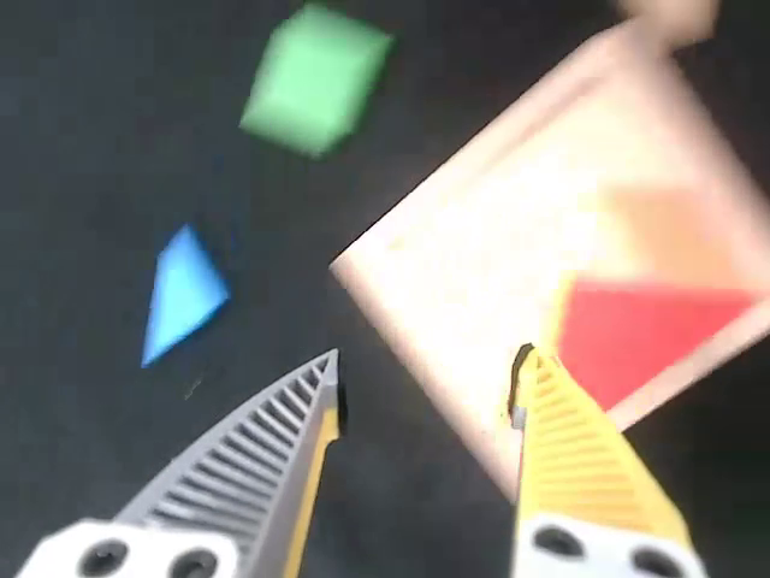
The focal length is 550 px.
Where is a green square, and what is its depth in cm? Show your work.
Location: (315, 78)
Edges: (263, 60), (363, 100)
Size in the image = √((363 - 263)² + (100 - 60)²) = 108 px
Actual size ≈ 4.1 cm
Distance = focal length · actual size / size in the image = 550 · 4.1 / 108 = 20.9 cm
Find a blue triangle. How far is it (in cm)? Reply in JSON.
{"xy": [183, 293], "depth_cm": 21.7}
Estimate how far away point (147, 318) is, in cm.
22.7
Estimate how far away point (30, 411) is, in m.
0.24
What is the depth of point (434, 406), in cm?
21.7
